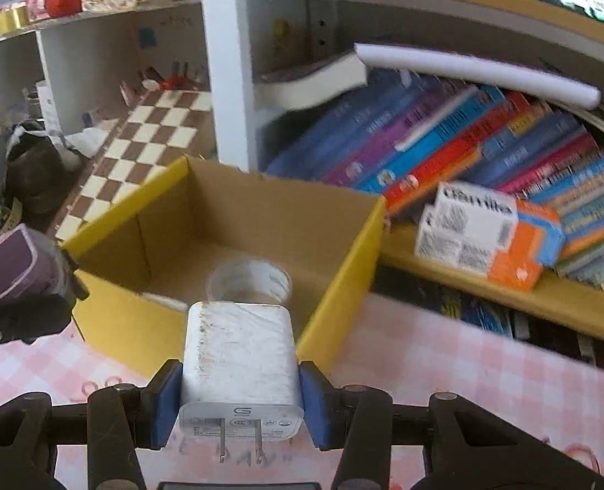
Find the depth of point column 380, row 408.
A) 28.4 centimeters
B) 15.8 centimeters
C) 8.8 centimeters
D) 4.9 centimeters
C)

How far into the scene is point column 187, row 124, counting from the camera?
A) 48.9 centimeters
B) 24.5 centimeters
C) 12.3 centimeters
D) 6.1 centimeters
A)

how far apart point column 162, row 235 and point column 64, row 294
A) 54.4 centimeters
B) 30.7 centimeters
B)

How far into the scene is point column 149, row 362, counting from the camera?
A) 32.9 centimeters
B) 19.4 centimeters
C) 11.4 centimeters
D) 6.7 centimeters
A)

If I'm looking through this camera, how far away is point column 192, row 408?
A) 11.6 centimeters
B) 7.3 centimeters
A)

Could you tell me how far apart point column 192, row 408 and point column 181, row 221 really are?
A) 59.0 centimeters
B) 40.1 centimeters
B)

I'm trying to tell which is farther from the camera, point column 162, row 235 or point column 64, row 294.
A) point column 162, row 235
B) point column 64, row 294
A)

